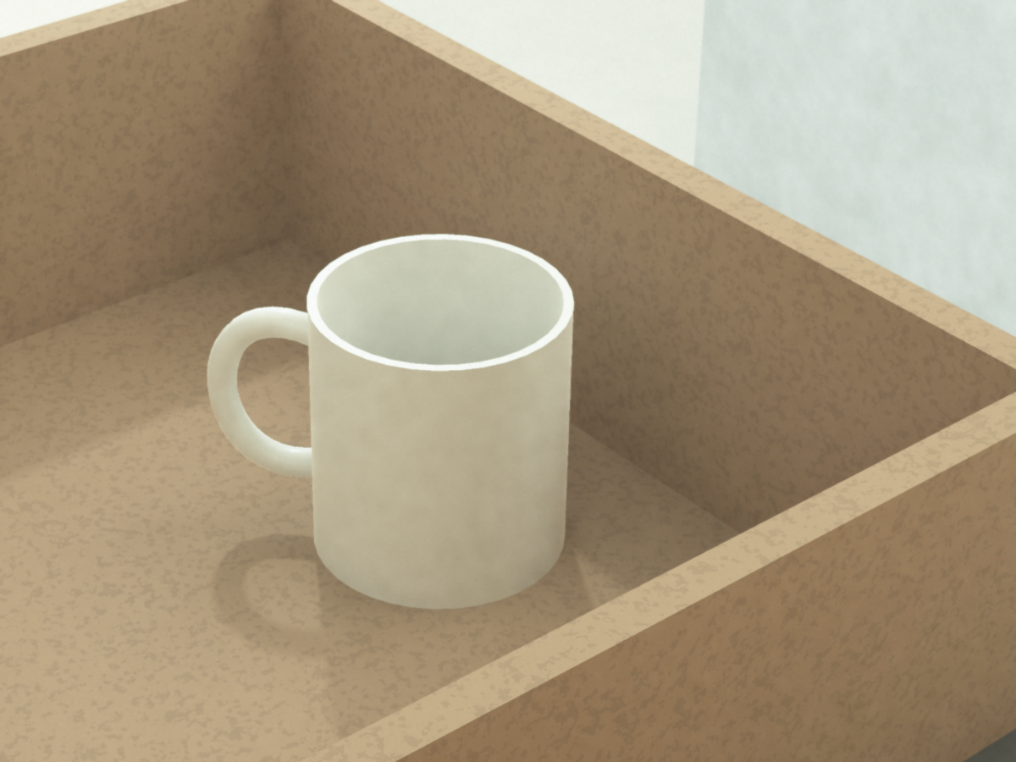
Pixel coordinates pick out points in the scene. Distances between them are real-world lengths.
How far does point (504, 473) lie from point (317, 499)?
70 millimetres

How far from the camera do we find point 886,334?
2.513 feet

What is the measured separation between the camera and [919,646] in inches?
28.19

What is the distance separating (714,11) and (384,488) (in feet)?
6.251

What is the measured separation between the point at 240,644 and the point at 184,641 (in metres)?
0.018

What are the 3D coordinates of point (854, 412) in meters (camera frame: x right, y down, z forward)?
(0.109, 0.010, 0.790)

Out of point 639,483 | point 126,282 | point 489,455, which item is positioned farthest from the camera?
point 126,282

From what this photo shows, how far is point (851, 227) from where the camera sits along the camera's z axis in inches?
100.48

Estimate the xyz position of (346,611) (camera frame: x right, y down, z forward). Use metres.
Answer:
(-0.053, 0.075, 0.816)

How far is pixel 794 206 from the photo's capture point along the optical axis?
262.0 centimetres

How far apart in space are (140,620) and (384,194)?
0.221 meters

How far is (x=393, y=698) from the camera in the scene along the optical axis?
2.556 ft

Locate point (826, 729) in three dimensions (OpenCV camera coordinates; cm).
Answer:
(8.9, 9.8, 70.2)

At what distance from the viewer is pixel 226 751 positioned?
75.7 cm

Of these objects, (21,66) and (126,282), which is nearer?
(21,66)

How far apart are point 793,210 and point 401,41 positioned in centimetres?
174.4

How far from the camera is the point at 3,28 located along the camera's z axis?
79.36 inches

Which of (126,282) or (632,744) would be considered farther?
(126,282)

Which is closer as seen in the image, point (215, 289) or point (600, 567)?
point (600, 567)

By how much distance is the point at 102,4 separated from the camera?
81.03 inches

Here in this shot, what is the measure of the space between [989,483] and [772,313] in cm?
12.4

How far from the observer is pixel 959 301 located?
2446 mm

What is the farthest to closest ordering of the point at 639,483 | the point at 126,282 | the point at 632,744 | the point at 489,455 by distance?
the point at 126,282
the point at 639,483
the point at 489,455
the point at 632,744
